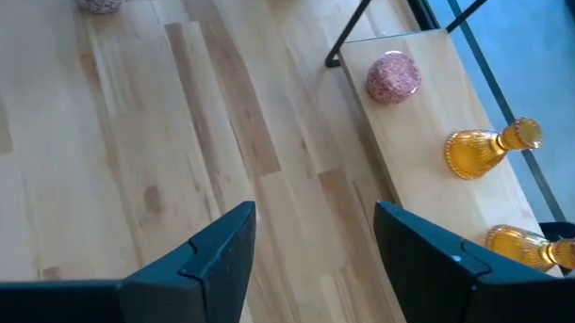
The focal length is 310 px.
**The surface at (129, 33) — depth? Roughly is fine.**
roughly 388 mm

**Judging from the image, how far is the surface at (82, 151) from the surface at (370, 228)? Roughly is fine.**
roughly 357 mm

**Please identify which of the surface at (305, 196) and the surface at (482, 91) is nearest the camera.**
the surface at (305, 196)

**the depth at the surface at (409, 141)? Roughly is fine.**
roughly 398 mm

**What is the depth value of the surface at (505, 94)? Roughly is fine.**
roughly 1762 mm

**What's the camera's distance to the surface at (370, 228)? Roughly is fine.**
roughly 401 mm

